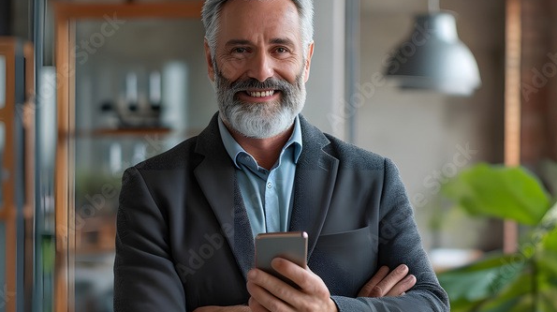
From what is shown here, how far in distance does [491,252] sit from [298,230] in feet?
12.5

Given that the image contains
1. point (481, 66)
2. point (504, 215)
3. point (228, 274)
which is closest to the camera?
point (228, 274)

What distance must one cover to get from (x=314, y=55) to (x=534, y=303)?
139cm

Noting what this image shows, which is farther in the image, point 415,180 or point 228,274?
point 415,180

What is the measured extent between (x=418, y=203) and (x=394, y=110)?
706 millimetres

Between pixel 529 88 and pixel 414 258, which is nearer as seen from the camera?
pixel 414 258

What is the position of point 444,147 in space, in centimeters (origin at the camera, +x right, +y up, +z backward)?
(114, 6, -458)

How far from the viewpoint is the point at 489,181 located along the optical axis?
2.81 metres

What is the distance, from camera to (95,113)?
3.78 metres

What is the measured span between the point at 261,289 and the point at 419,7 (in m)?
4.05

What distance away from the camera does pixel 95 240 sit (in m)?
3.71

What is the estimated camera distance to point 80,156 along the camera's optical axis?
12.3 feet

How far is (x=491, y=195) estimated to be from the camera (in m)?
2.83

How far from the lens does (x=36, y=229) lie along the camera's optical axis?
3.54 meters

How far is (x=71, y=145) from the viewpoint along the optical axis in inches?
146

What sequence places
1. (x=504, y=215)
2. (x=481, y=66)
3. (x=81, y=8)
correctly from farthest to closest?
(x=481, y=66), (x=81, y=8), (x=504, y=215)

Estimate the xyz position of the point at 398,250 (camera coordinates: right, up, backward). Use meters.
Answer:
(0.19, -0.15, -1.05)

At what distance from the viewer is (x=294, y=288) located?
0.87 meters

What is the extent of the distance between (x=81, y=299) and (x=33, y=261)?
0.36m

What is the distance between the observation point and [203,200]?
1080 mm

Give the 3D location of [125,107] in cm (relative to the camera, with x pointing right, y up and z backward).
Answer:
(-84, 27, -378)

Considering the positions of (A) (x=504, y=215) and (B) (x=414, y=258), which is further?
(A) (x=504, y=215)

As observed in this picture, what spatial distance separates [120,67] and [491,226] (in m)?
2.61
